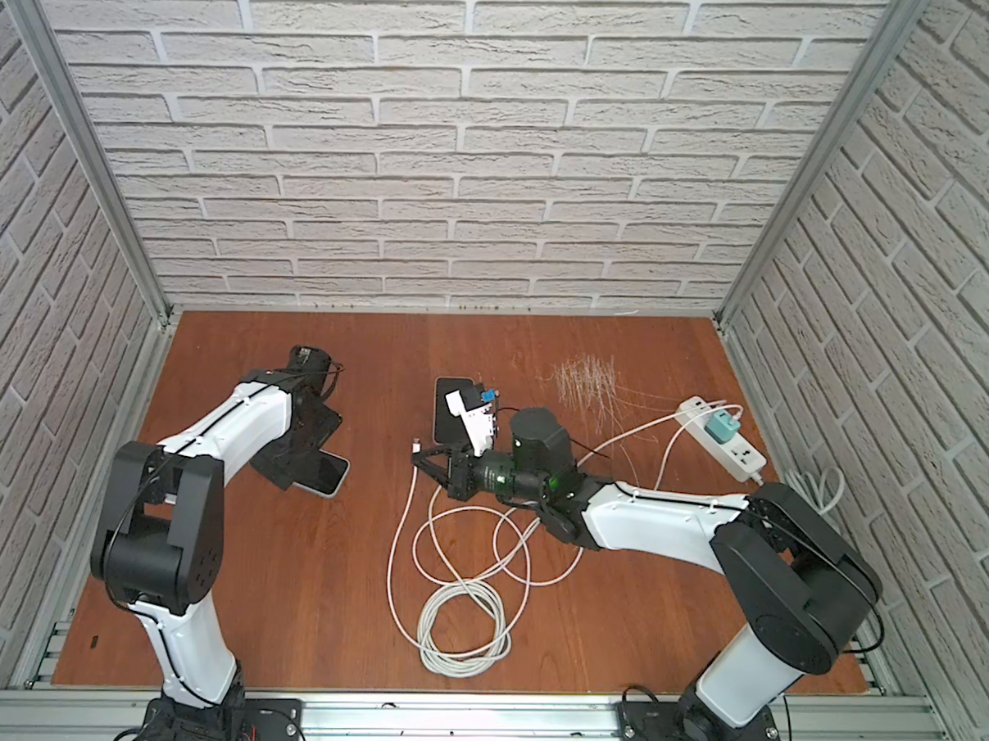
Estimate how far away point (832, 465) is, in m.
0.954
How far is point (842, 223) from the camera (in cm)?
94.0
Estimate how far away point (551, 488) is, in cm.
70.2
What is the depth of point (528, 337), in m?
1.195
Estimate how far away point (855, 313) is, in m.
0.911
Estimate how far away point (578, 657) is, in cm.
81.7
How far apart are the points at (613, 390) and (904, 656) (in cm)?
55.4
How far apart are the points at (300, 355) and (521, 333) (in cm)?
55.3
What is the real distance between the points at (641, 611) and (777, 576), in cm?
43.2
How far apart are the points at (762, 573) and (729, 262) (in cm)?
86.6
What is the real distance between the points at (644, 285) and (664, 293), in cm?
5.5
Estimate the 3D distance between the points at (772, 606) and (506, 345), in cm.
75.9
